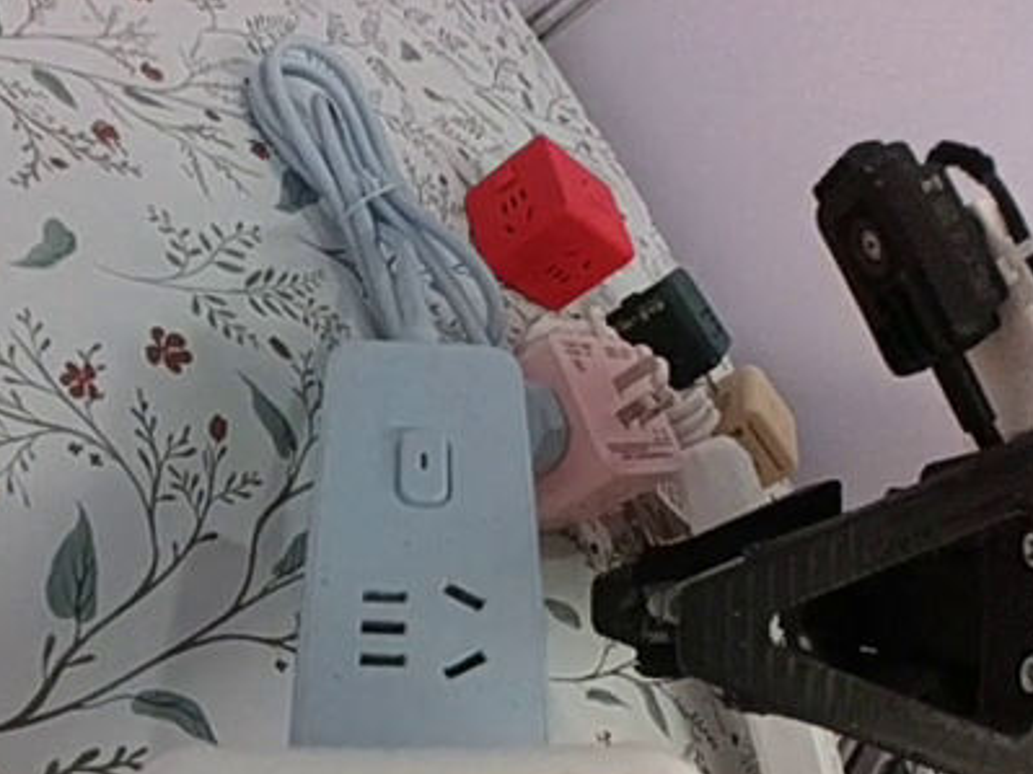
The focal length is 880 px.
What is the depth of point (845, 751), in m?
0.511
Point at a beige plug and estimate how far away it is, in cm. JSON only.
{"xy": [762, 423], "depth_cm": 49.0}
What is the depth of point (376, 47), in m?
0.480
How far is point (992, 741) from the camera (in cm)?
12.0
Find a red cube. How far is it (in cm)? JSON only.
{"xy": [547, 229], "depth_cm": 41.0}
